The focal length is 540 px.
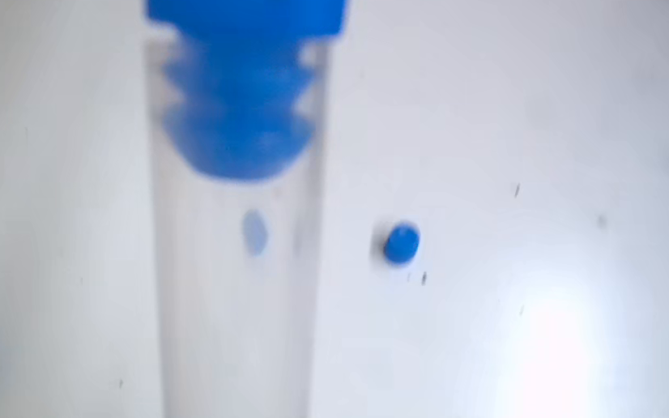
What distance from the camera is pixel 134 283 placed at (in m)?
0.273

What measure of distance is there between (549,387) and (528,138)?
0.402ft

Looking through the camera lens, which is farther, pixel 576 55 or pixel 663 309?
pixel 576 55

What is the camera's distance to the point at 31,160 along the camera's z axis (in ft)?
0.988

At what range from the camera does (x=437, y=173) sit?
307 millimetres

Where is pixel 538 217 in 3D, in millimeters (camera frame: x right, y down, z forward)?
(99, 6, 299)

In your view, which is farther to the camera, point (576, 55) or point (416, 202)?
point (576, 55)

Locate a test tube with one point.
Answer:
[239,383]

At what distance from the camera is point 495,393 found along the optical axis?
261 millimetres

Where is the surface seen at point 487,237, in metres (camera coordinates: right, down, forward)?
(0.074, 0.016, 0.293)

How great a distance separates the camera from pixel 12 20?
34.3cm

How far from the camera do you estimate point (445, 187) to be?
0.303m

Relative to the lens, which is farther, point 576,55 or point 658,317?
point 576,55

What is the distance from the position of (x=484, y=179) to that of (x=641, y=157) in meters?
0.078

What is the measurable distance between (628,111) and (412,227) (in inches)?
5.33

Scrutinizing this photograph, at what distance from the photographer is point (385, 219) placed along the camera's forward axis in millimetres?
295

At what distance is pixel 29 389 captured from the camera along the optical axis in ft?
0.813

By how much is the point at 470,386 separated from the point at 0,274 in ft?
0.824
